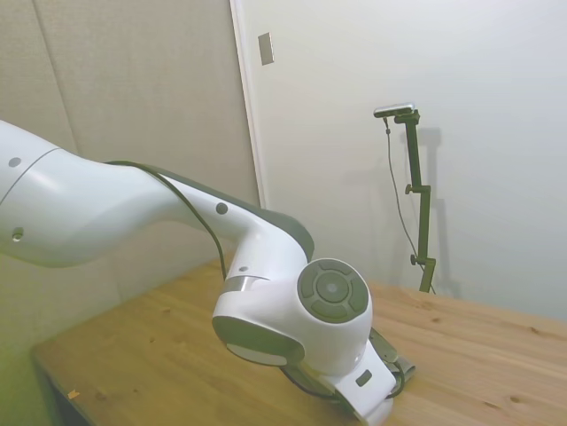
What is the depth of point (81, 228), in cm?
30.4
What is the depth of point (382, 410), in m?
0.43
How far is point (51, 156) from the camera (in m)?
0.31
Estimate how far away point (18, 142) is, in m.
0.30
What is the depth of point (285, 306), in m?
0.35
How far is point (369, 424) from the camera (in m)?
0.43
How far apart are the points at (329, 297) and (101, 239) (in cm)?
22.0
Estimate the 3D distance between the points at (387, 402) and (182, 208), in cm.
34.9
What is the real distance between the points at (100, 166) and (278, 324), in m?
0.24
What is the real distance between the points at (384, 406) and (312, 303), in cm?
21.0
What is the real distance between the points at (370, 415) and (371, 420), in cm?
0.6
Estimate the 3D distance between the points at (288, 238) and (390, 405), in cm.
25.0
